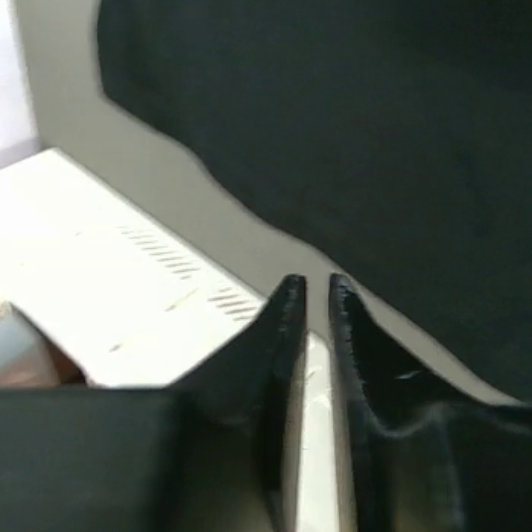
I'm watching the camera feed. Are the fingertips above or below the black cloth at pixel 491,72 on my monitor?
Below
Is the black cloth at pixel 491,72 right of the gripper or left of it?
Right
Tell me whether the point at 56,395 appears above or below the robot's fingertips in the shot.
Below
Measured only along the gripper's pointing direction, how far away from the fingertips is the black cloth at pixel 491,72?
Around 2.7 inches
